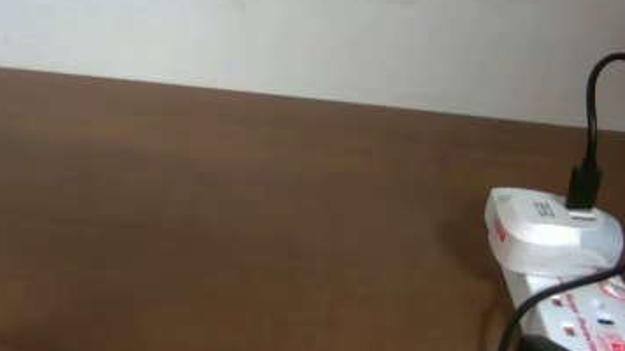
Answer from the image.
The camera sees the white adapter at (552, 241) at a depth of 331 mm.
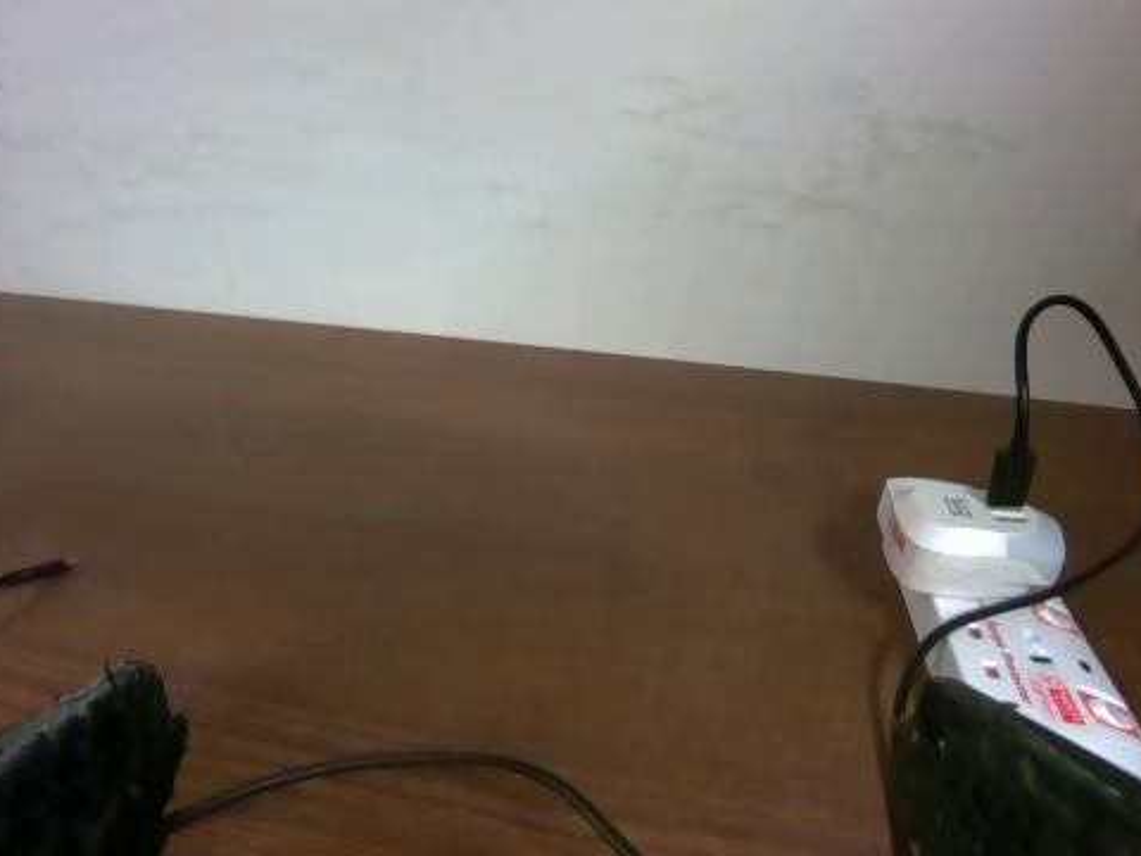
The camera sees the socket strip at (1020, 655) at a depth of 311 mm.
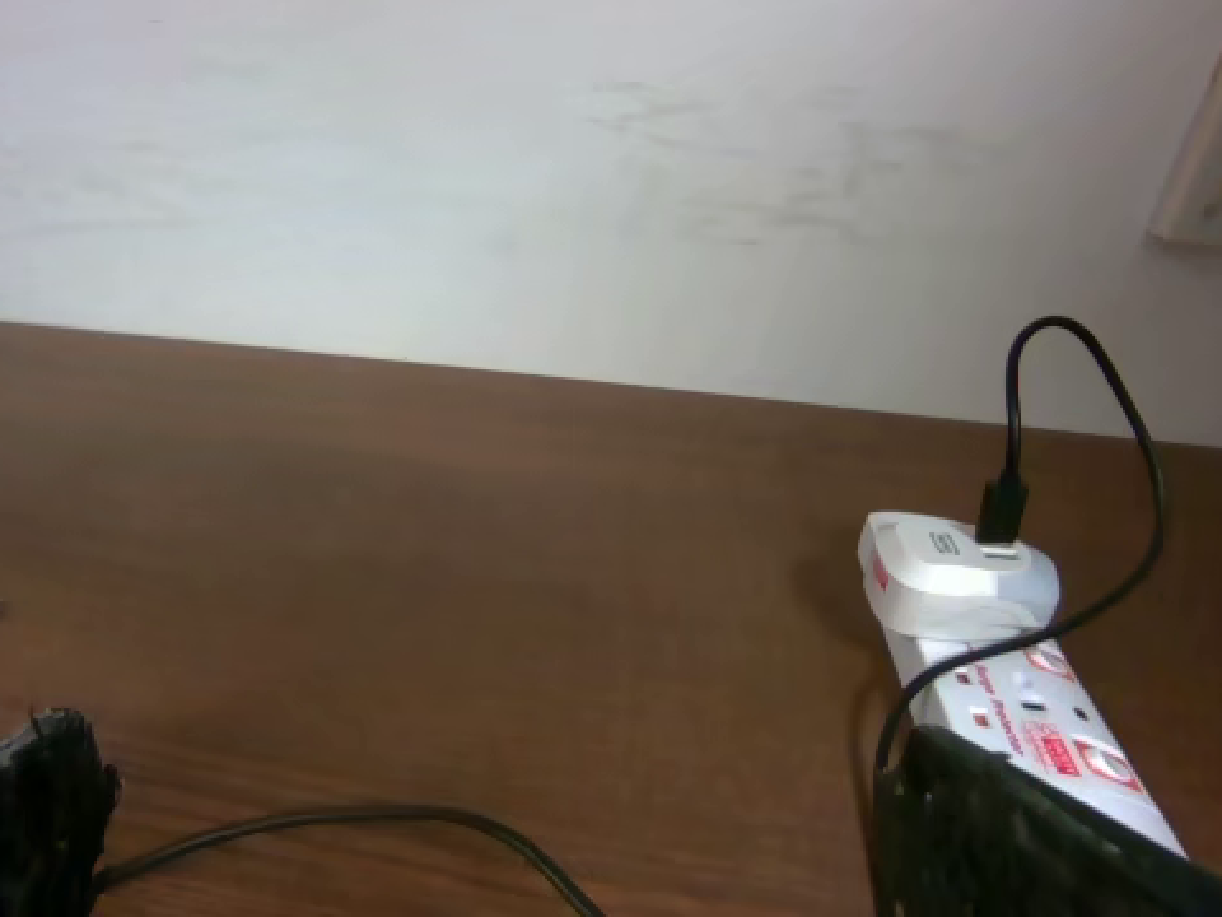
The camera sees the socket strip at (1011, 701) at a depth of 310 mm.
